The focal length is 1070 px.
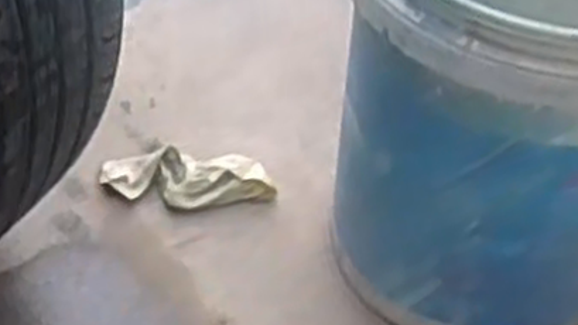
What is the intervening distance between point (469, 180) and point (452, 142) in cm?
3.4

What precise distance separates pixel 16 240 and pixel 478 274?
43.6 cm

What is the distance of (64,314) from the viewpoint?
96.7cm

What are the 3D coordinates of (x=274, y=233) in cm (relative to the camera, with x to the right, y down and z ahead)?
(-1.4, 7.1, 106.4)

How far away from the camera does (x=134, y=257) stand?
1021mm

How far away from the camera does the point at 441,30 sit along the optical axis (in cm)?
74.3

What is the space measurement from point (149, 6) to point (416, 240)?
53.9cm

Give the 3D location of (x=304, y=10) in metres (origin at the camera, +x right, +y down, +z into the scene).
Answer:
(0.019, -0.187, 1.318)

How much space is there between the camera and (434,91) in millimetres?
803

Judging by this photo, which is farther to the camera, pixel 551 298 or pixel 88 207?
pixel 88 207

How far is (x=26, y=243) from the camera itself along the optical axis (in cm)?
102.2

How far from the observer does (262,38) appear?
4.175 ft

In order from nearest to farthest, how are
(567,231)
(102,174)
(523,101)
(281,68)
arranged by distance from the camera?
(523,101) → (567,231) → (102,174) → (281,68)

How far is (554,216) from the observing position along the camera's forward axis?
33.37 inches

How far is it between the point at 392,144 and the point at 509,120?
12.3cm

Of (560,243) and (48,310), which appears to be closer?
(560,243)

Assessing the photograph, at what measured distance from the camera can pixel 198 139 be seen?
1155 millimetres

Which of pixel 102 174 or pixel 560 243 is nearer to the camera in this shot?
pixel 560 243

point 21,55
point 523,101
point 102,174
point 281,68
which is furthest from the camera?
point 281,68

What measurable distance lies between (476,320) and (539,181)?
0.182 metres

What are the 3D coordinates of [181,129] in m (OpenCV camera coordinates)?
(-0.117, -0.036, 1.160)

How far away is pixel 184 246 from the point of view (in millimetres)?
1037

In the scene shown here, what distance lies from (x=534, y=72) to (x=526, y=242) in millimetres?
195
